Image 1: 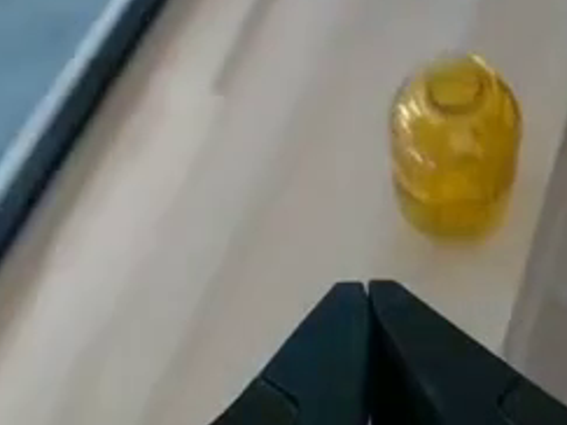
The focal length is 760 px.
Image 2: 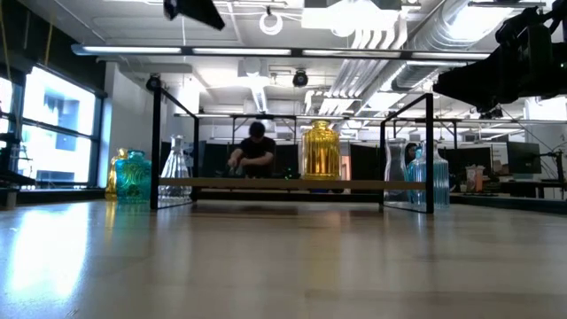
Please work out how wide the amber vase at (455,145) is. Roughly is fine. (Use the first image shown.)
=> Measured across, the amber vase at (455,145) comes to 2 inches.
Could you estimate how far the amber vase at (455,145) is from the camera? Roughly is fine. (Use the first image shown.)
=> The distance between the lens and the amber vase at (455,145) is 13 inches.
